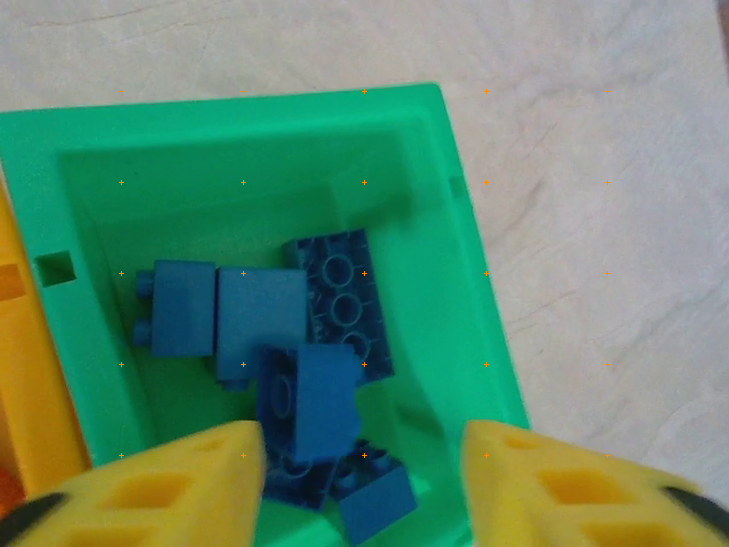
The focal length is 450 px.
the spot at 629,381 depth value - 287 millimetres
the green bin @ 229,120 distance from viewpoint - 115 millimetres
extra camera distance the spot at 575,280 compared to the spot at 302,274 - 109 millimetres
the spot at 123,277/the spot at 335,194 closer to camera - The spot at 123,277
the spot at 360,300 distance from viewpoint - 186 millimetres
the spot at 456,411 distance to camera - 166 millimetres
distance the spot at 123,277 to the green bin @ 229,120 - 85 millimetres
